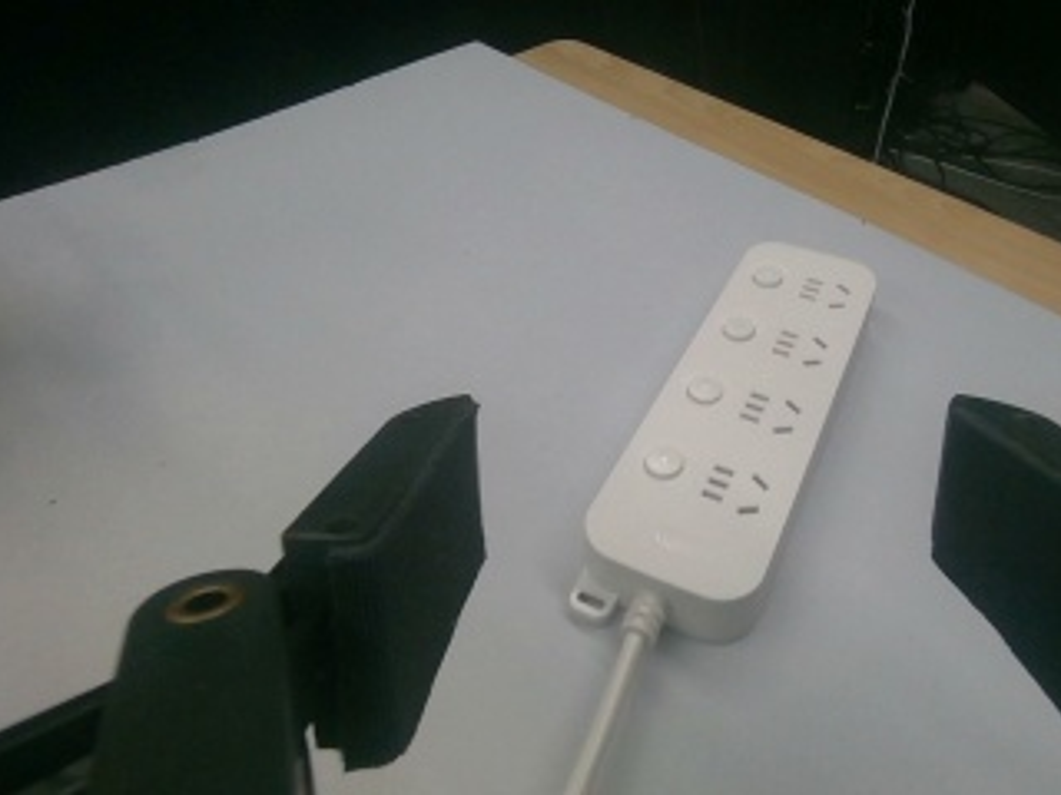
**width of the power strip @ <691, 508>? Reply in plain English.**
The power strip @ <691, 508> has a width of 66 millimetres.

